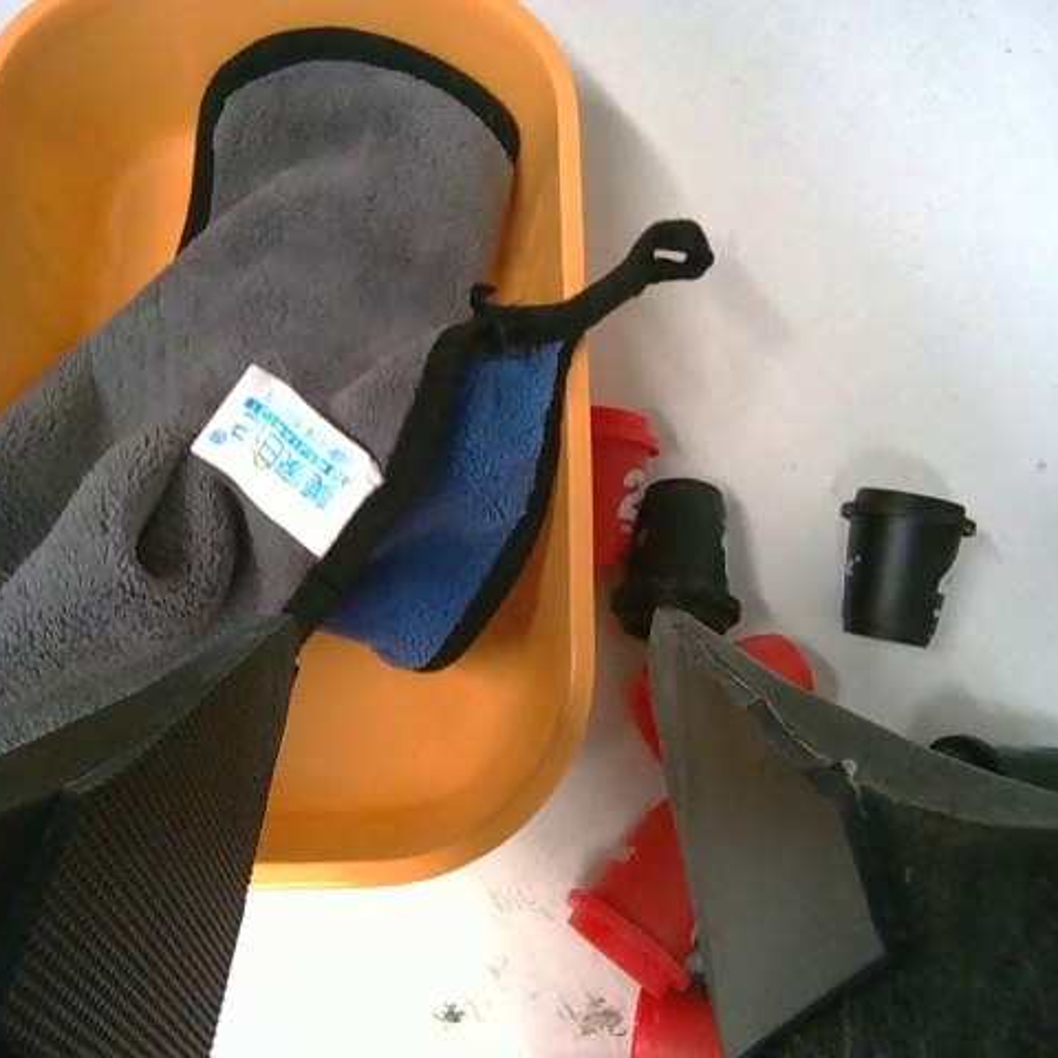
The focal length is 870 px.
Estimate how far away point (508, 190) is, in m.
0.268
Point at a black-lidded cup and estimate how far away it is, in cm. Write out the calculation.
Position in the image: (902, 534)
Opposite edges: (884, 640), (913, 495)
Apparent span = sqrt((913 - 884)^2 + (640 - 495)^2) = 148 px
Real span: about 4.2 cm
Depth = focal length * real span / apparent span = 870 * 4.2 / 148 = 24.7 cm
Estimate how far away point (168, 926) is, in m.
0.094
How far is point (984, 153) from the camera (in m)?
0.305
